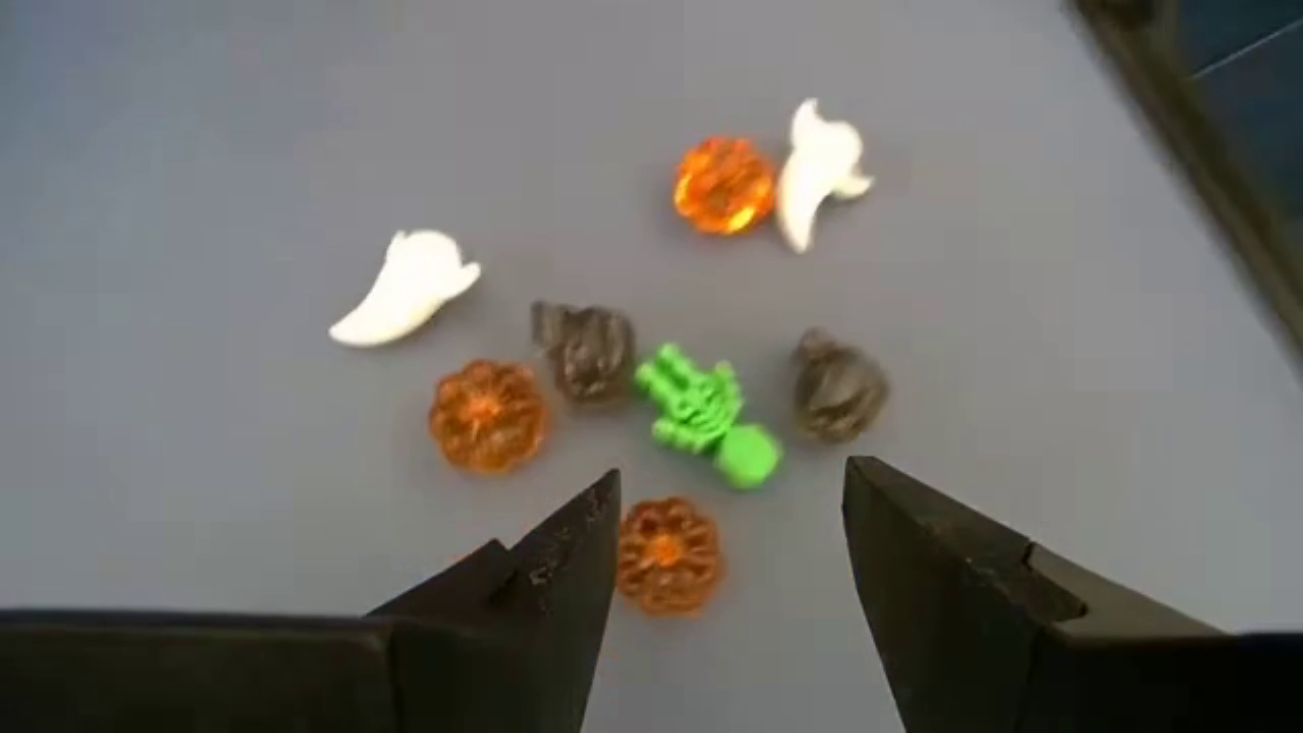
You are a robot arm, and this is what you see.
Input: A bar sliding in from the right side of the image would reach which one last, the green skeleton or the orange pumpkin trinket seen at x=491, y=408?
Output: The orange pumpkin trinket.
Input: A curtain drawn sideways across the camera's view hides the orange pumpkin trinket sooner than the green skeleton. Was it drawn from the right or left?
Output: Left.
